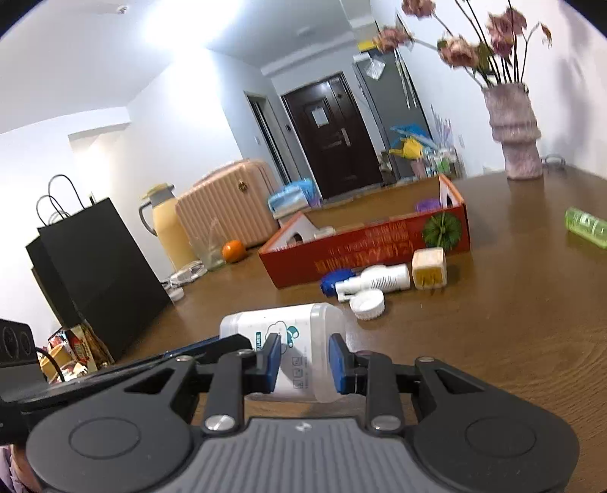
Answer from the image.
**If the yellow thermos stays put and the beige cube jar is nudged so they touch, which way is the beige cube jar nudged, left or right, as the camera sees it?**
left

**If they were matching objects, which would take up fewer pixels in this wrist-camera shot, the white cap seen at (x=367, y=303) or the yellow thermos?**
the yellow thermos

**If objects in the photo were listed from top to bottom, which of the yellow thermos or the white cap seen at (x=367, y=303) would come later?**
the white cap

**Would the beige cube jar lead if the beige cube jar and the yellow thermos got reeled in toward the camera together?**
yes

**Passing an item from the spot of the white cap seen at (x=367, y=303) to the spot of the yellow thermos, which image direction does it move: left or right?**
left

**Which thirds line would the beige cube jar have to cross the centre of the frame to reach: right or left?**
left

